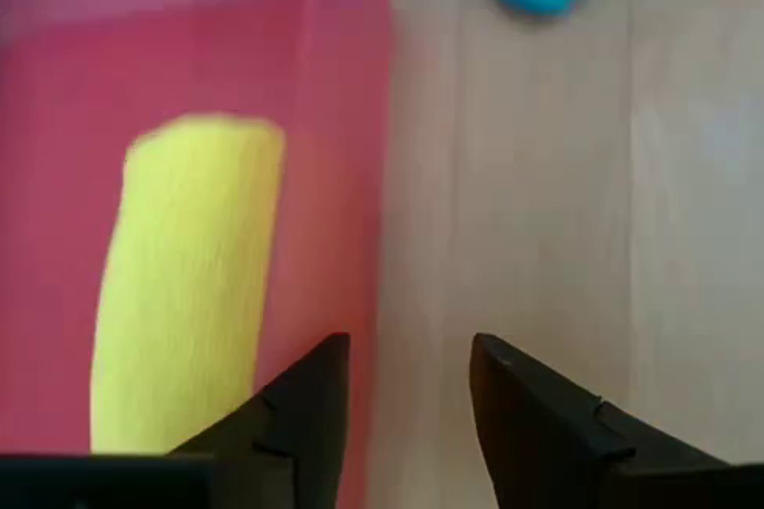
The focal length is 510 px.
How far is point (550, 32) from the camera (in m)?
0.145
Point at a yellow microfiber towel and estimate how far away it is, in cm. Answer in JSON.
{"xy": [187, 263], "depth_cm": 11.9}
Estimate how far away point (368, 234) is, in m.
0.152
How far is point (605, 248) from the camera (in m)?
0.135
